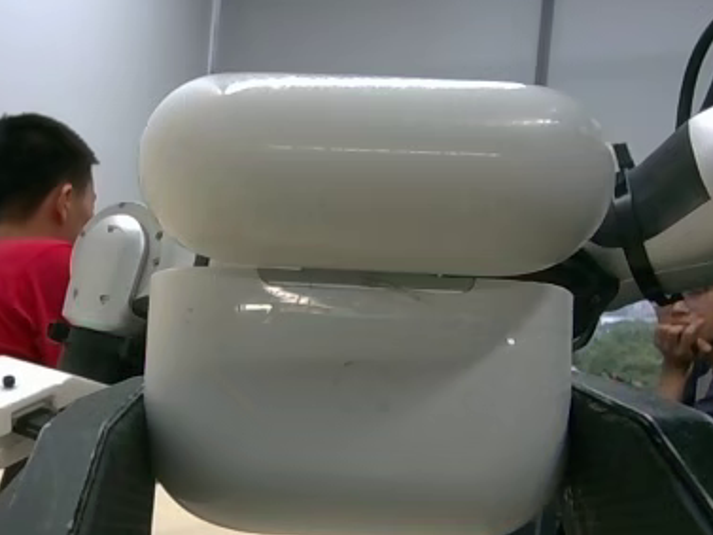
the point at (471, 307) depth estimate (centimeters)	9
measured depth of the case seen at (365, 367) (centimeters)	9
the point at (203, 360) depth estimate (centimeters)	9
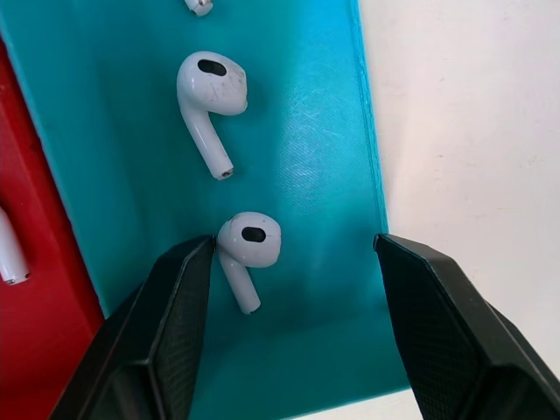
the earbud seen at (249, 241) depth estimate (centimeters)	10
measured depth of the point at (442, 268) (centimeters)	7
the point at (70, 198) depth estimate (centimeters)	7
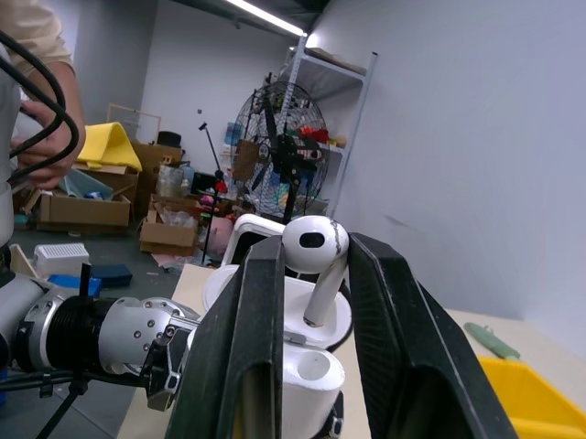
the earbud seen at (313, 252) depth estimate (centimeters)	10
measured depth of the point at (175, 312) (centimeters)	28
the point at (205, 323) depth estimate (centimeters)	7
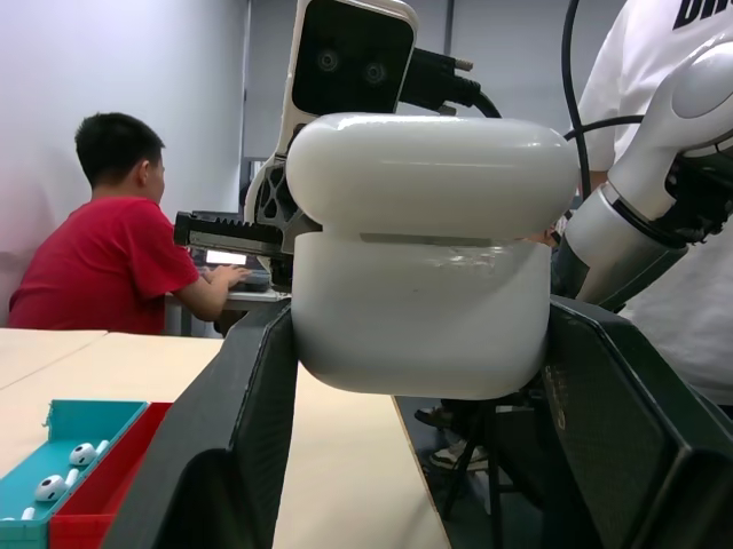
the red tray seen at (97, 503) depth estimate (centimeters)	28
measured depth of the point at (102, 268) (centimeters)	92
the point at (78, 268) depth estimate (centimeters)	91
